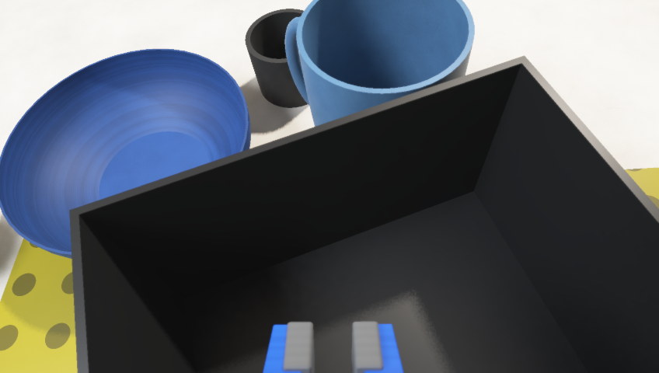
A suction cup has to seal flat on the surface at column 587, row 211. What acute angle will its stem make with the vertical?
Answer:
90 degrees
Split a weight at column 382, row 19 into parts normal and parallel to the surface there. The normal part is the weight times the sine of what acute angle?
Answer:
0 degrees
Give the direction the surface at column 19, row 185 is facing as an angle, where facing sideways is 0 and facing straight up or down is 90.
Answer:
21 degrees
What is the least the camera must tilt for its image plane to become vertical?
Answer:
59 degrees
